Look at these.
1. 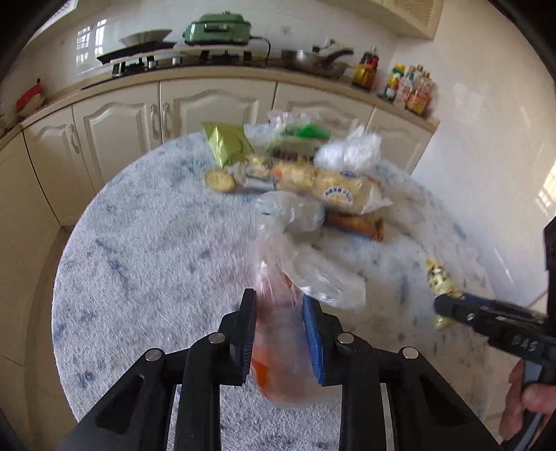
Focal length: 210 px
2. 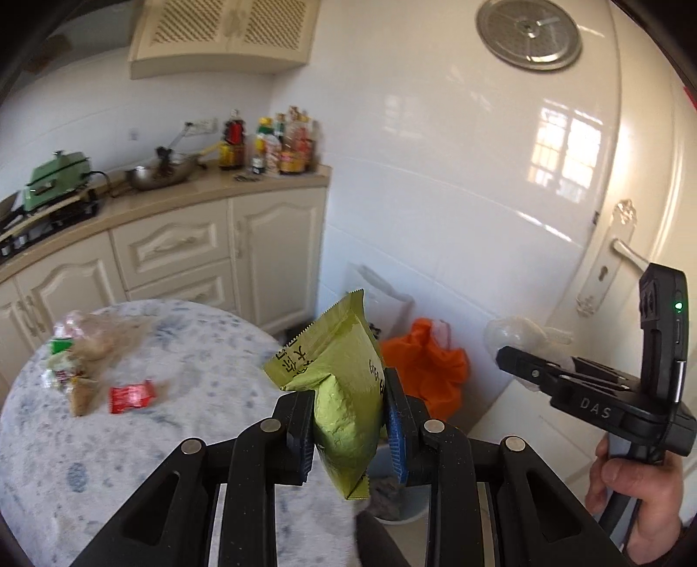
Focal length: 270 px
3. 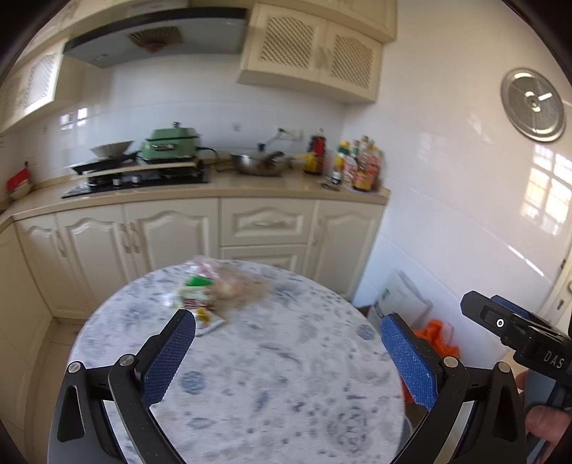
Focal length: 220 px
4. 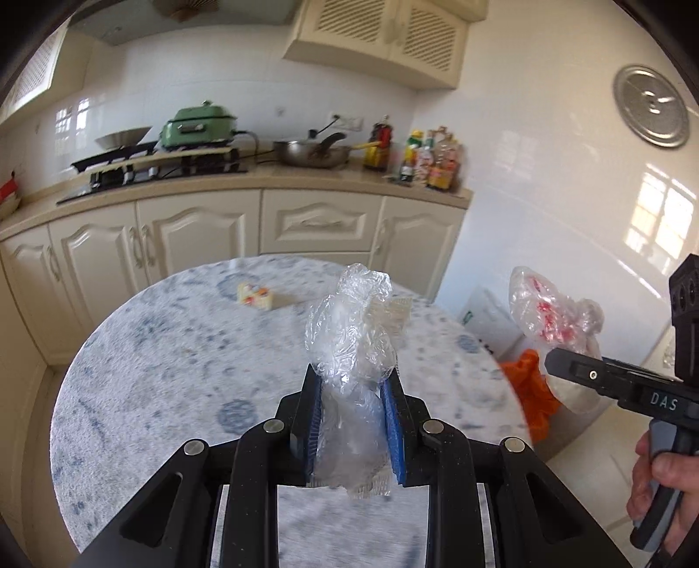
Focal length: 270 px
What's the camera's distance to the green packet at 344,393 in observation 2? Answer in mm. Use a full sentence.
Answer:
Seen from the camera, the green packet at 344,393 in observation 2 lies at a depth of 90 mm.
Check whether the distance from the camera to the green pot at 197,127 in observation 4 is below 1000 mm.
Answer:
Yes
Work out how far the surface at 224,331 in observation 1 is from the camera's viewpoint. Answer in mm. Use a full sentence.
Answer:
The surface at 224,331 in observation 1 is at a depth of 82 mm.
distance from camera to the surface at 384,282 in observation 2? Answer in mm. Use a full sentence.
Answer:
From the look of it, the surface at 384,282 in observation 2 is 963 mm from the camera.
